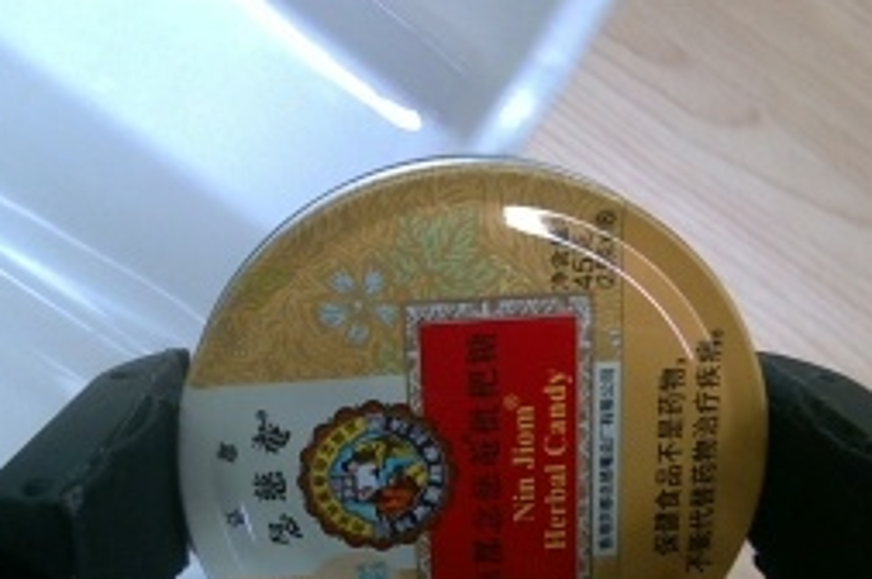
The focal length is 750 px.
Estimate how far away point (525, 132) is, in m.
0.257
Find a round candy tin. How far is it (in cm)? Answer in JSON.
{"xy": [477, 422], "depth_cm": 8.0}
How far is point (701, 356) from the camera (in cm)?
7.9
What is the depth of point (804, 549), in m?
0.081
